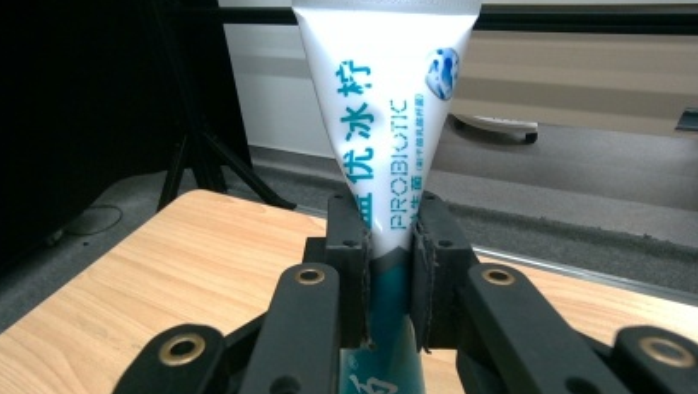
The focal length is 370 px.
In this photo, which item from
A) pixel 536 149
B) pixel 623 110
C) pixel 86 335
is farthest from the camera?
pixel 536 149

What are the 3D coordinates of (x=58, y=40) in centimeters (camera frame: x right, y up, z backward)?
(-87.6, 47.4, -110.6)

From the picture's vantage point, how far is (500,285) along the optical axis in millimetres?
68

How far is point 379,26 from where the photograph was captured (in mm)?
76

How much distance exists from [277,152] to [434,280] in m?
1.68

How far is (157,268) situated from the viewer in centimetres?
38.9

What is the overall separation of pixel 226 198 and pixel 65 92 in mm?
1077

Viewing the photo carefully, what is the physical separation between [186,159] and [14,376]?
1206mm

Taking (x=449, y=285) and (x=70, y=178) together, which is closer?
(x=449, y=285)

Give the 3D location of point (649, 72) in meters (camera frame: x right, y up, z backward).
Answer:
(0.824, 0.342, -1.008)

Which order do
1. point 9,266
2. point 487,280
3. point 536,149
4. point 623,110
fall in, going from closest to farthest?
point 487,280 → point 623,110 → point 9,266 → point 536,149

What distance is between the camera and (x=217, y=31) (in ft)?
4.35

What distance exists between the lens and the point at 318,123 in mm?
1525

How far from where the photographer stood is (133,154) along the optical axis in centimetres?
147.4

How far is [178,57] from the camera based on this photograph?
47.53 inches

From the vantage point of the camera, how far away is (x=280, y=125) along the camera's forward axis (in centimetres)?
160.8

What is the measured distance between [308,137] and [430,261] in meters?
1.55

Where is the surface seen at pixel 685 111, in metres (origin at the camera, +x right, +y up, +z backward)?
(0.939, 0.238, -1.028)

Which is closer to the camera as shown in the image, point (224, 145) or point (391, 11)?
point (391, 11)

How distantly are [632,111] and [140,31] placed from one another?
1.61 m

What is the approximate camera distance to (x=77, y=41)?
3.776ft

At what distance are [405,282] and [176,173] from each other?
1.46 metres
